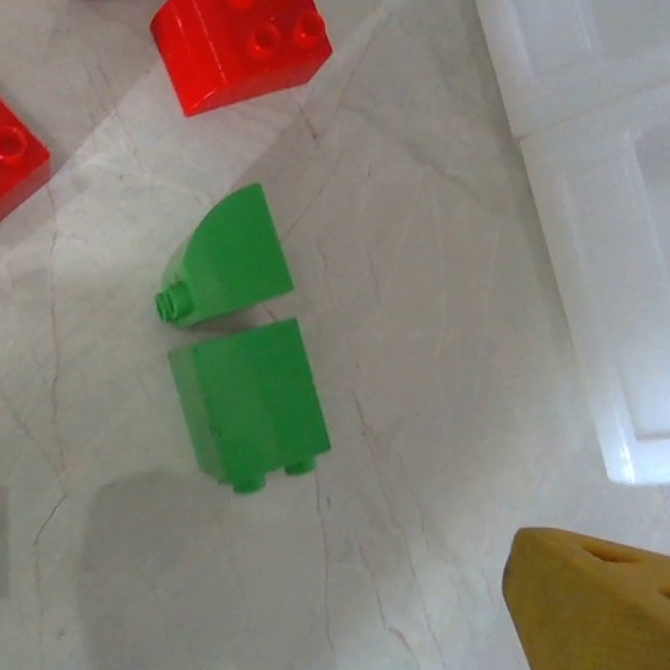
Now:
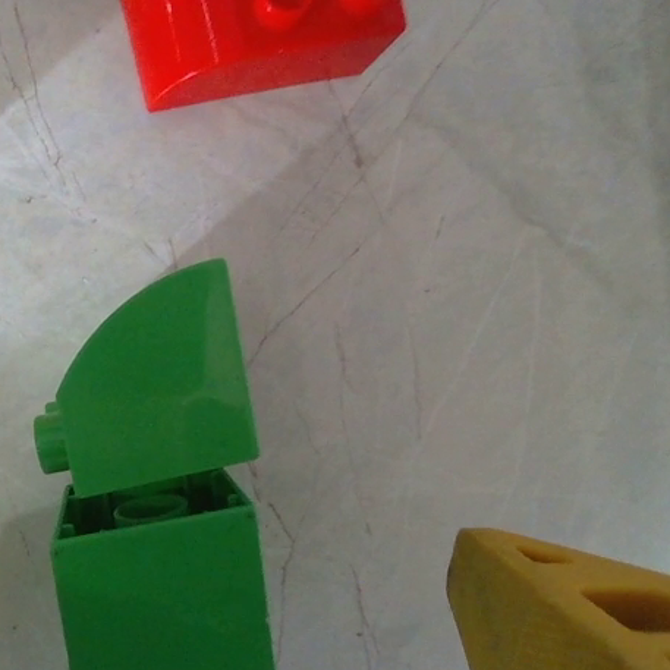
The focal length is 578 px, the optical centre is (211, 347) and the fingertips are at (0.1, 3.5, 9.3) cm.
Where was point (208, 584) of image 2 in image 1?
[280, 364]
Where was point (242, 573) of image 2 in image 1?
[297, 356]
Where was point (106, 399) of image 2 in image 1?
[209, 262]
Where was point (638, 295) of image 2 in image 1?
[497, 201]
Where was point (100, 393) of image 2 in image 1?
[206, 259]
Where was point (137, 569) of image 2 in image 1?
[240, 357]
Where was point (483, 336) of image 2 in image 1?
[407, 235]
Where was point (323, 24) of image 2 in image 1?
[286, 54]
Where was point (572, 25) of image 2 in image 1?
[427, 42]
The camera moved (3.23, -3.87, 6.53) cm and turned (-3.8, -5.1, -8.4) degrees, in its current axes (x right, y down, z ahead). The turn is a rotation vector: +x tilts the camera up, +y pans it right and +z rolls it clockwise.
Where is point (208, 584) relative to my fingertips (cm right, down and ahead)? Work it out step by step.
Match in image 1: (280, 364)
Lens distortion: small
Without the rotation = (280, 364) rotated by (3.8, 5.1, 8.4) degrees = (332, 340)
Disparity in y = 340 - 584 = -244 px
Pixels from centre = 340 - 347 = -7 px
Depth = (focal length * move down - pixels from centre * move ahead) / disparity = (578 * (-3.87) - (-7) * 6.53) / (-244) = (-2236.86 - (-45.71)) / (-244) = -2191.15 / (-244) = 9.0 cm
Right of the camera = (x - centre x) * depth / focal length = (208 - 211) * 9.0 / 578 = 0.0 cm
Down from the camera = (y - centre y) * depth / focal length = (584 - 347) * 9.0 / 578 = 3.7 cm
From the fingertips = (right, down, depth) - fingertips = (0.0, 3.7, 9.0) - (0.1, 3.5, 9.3) = (-0.1, 0.2, -0.3) cm
If I closed now, would that point be between the fingertips? yes
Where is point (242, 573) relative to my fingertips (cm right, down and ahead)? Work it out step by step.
Match in image 1: (297, 356)
Lens distortion: small
Without the rotation = (297, 356) rotated by (3.8, 5.1, 8.4) degrees = (351, 334)
Disparity in y = 334 - 573 = -239 px
Pixels from centre = 334 - 347 = -13 px
Depth = (focal length * move down - pixels from centre * move ahead) / disparity = (578 * (-3.87) - (-13) * 6.53) / (-239) = (-2236.86 - (-84.89)) / (-239) = -2151.97 / (-239) = 9.0 cm
Right of the camera = (x - centre x) * depth / focal length = (242 - 211) * 9.0 / 578 = 0.5 cm
Down from the camera = (y - centre y) * depth / focal length = (573 - 347) * 9.0 / 578 = 3.5 cm
From the fingertips = (right, down, depth) - fingertips = (0.5, 3.5, 9.0) - (0.1, 3.5, 9.3) = (0.4, 0.0, -0.3) cm
If I closed now, would that point be between the fingertips? yes
